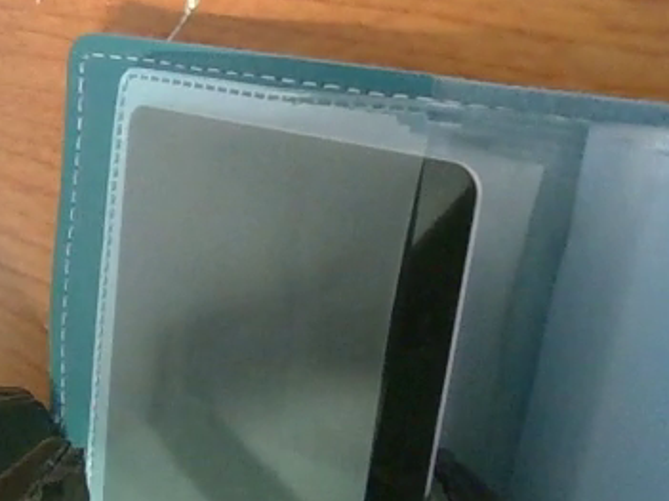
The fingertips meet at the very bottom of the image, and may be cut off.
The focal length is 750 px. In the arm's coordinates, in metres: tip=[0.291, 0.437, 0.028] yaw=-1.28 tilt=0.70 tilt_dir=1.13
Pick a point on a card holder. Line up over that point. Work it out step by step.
Card holder: at (292, 235)
Spot straight below the gripper: (261, 472)
Error right in the picture ≈ 0.006 m
Error up in the picture ≈ 0.031 m
Picture right, in the arm's axes = (cos(yaw), sin(yaw)) = (cos(-1.28), sin(-1.28)) = (0.287, -0.958)
Picture up, in the arm's axes = (-sin(yaw), cos(yaw)) = (0.958, 0.287)
Move = error right × picture right + error up × picture up = 0.006 × (0.287, -0.958) + 0.031 × (0.958, 0.287) = (0.031, 0.003) m
New position = tip + move = (0.291, 0.437) + (0.031, 0.003) = (0.322, 0.440) m
Distance to move = √(0.031² + 0.003²) = 0.031 m
Lined up before moving (within 0.02 m)? 0.031 ≥ 0.02, so no
